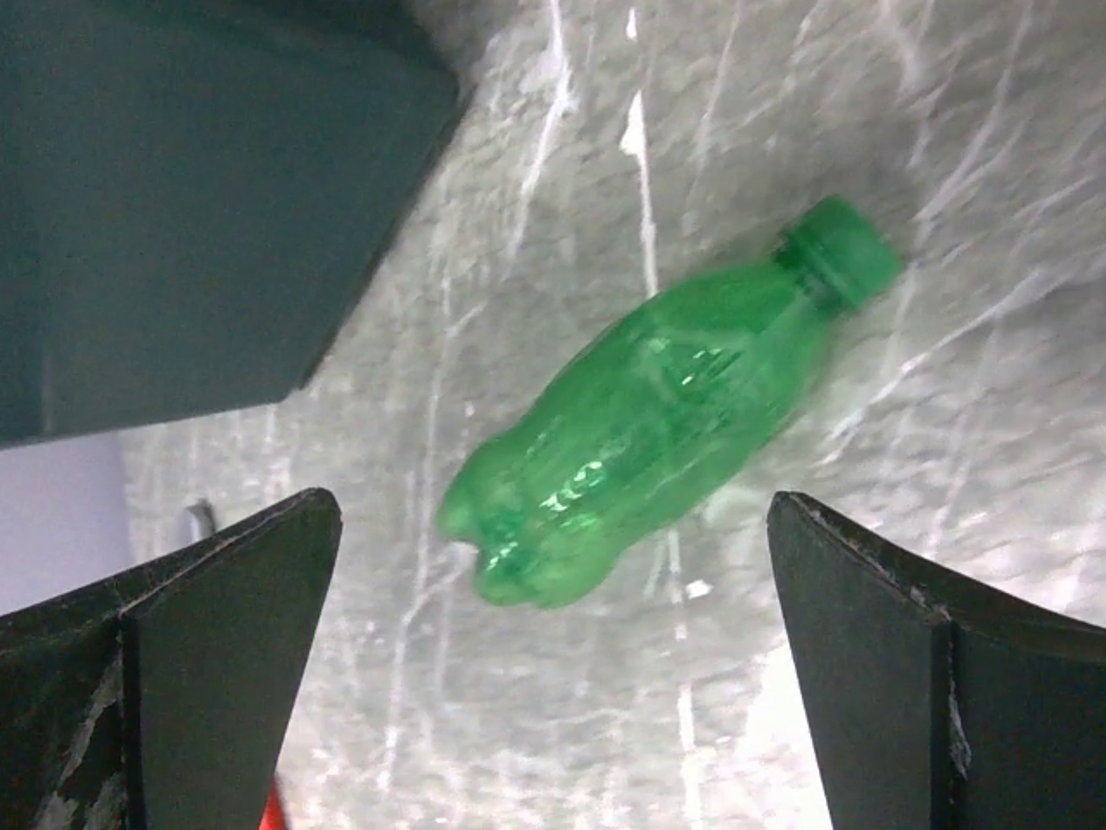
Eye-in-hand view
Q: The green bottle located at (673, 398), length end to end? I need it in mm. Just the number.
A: 157
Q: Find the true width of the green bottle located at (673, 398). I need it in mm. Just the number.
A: 57
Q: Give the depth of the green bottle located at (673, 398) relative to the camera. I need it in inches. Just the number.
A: 8.2
